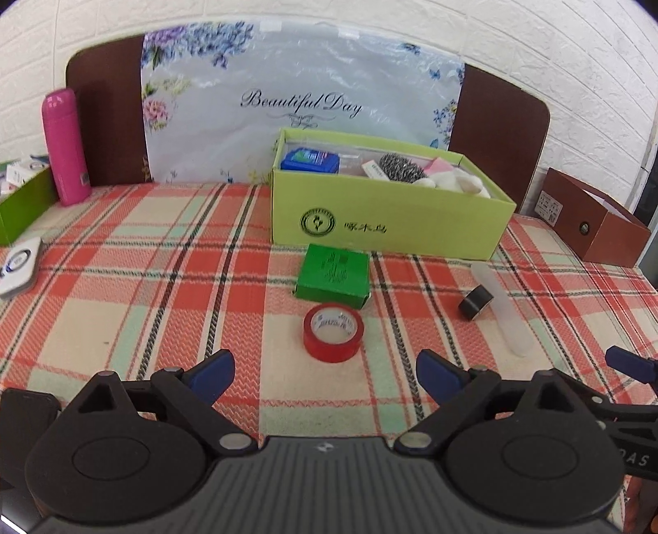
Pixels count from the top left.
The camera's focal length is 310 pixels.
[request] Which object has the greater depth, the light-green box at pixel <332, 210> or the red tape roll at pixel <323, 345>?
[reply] light-green box
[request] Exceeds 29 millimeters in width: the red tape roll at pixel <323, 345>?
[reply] Yes.
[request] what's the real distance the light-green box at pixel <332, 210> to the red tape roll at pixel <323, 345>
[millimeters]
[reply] 143
